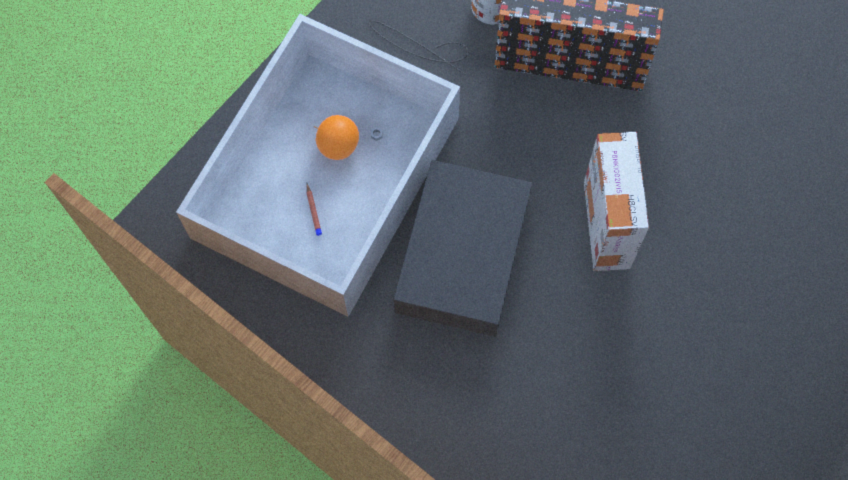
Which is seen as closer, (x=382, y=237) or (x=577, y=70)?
(x=382, y=237)

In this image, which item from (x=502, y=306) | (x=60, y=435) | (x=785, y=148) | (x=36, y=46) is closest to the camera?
(x=502, y=306)

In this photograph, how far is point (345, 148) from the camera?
207.9cm

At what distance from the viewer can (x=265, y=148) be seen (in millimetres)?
2141

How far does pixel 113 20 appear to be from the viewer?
9.687 ft

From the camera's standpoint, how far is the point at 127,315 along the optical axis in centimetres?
270.3

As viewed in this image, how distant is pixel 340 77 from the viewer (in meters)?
2.186

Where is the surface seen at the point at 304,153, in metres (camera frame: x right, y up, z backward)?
(-0.204, 0.148, -2.137)

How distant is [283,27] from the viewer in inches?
115.83

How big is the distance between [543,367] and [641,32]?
559mm

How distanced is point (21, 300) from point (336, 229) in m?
0.972

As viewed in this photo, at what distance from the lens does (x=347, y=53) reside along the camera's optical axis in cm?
212.0

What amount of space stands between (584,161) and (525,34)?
0.788 feet

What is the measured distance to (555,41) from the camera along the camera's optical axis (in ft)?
6.784

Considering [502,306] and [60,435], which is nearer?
[502,306]

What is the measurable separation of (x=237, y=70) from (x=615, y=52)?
3.698 ft

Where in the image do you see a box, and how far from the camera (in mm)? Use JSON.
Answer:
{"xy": [579, 40], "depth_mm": 2051}

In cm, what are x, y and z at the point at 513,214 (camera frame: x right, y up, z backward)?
(14.4, 4.1, -202.0)
